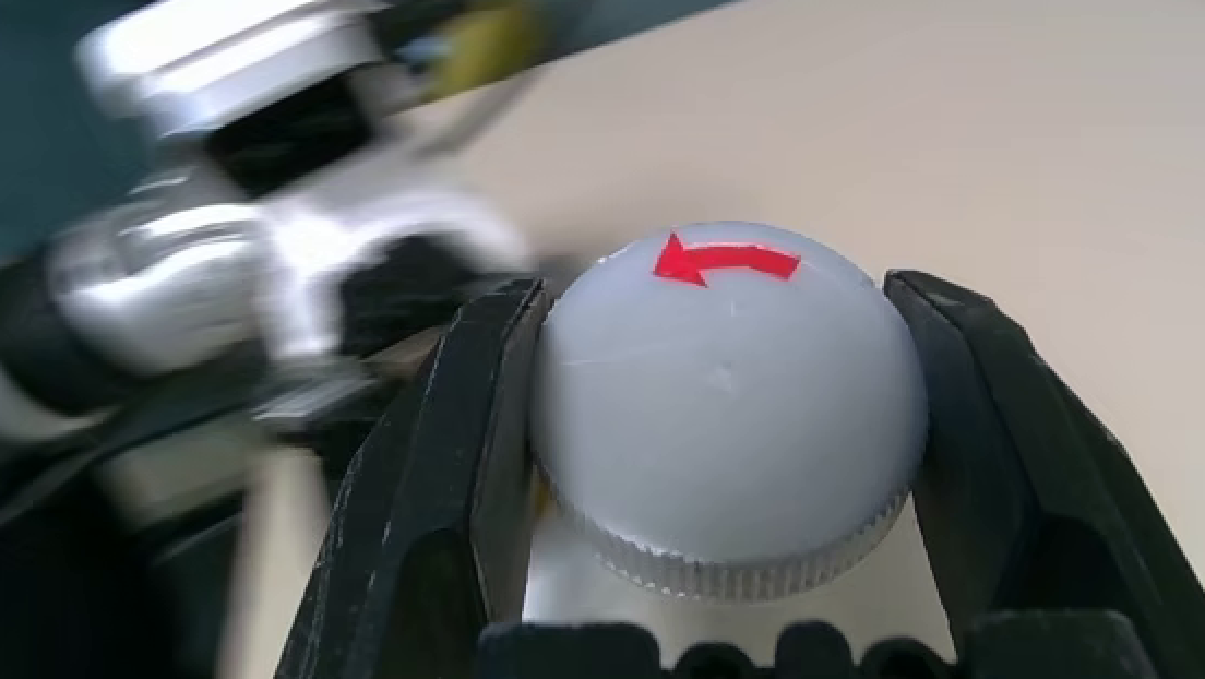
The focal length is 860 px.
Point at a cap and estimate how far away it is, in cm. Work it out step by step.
Pixel: (725, 396)
Endpoints: (533, 411), (924, 411)
Apparent span = 924 - 533 = 391 px
Real span ≈ 4.8 cm
Depth = focal length × real span / apparent span = 860 × 4.8 / 391 = 10.6 cm
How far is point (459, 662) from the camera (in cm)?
8.2
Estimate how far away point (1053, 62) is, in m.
0.511
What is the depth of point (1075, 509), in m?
0.078
